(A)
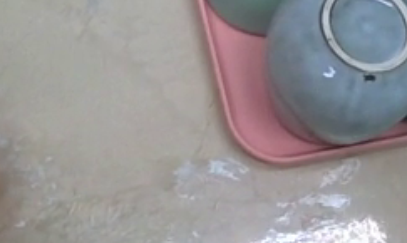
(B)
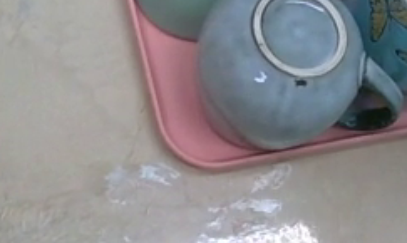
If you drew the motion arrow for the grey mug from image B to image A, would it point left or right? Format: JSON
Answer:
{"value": "right"}
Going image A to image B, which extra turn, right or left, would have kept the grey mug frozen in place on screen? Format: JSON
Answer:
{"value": "left"}
